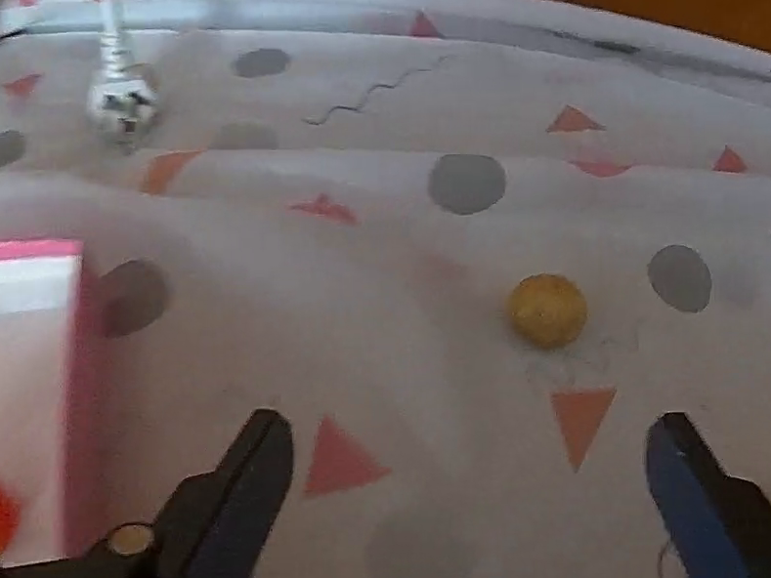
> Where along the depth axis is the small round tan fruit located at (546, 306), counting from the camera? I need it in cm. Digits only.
20.1
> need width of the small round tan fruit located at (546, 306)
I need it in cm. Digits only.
2.7
